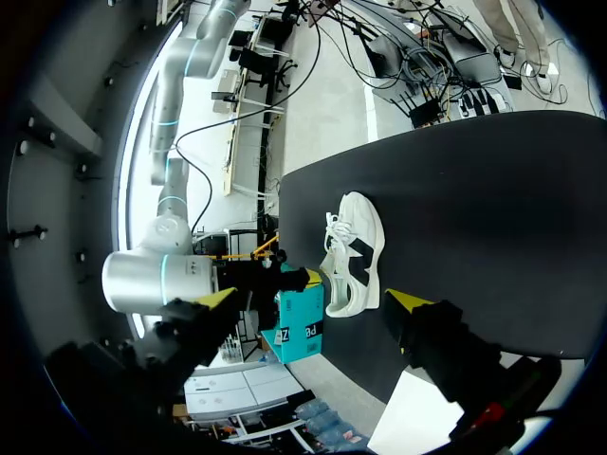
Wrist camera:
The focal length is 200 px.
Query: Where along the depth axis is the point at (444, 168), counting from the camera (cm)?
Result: Approximately 29.4 centimetres
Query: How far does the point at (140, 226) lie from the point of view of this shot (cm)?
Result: Approximately 244.2 centimetres
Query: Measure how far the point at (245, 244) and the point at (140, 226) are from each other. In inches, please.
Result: Approximately 75.9 inches
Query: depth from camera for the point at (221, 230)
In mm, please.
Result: Approximately 3163 millimetres
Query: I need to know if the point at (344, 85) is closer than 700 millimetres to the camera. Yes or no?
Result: No
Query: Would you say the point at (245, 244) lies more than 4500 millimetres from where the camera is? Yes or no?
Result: No
